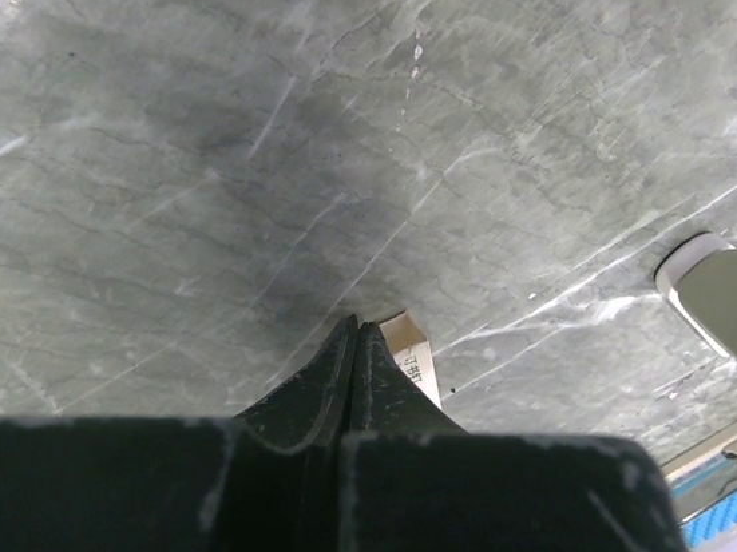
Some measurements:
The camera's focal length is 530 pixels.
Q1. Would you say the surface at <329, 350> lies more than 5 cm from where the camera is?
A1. yes

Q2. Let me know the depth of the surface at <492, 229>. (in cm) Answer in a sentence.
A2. The depth at the surface at <492, 229> is 15.5 cm.

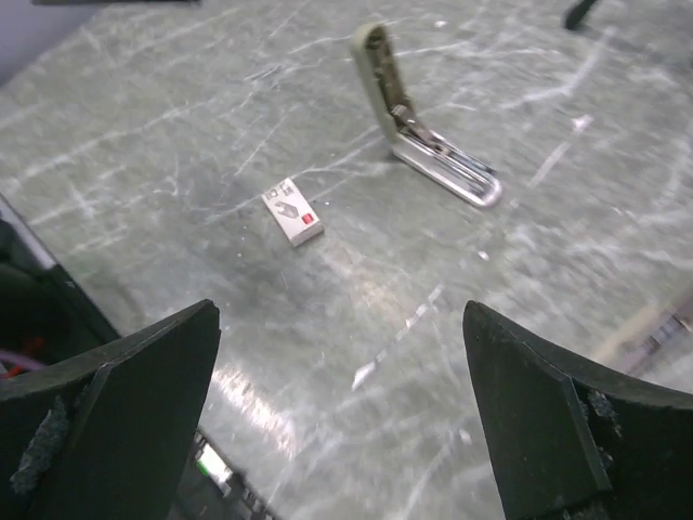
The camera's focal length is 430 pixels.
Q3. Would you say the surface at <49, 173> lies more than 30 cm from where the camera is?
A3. yes

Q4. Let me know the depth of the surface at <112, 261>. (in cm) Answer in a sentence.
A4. The depth at the surface at <112, 261> is 38.3 cm.

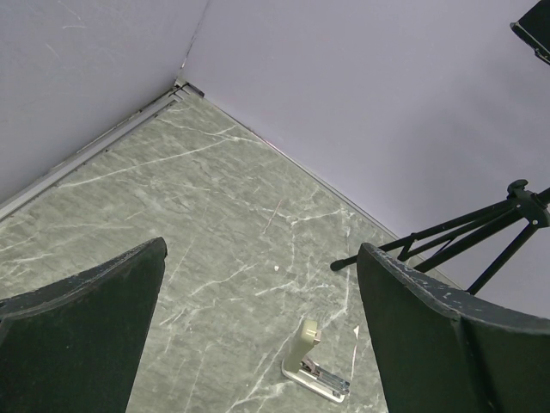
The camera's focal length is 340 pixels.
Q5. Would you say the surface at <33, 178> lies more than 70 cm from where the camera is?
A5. no

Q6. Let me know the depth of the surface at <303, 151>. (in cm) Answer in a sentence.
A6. The depth at the surface at <303, 151> is 76.3 cm.

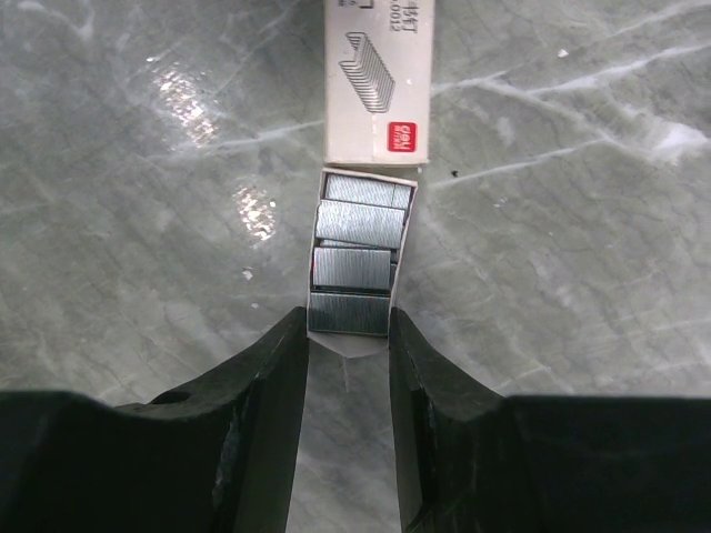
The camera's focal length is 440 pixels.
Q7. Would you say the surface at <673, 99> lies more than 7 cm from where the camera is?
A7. yes

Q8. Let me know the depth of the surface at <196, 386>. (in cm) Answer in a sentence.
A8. The depth at the surface at <196, 386> is 8.1 cm.

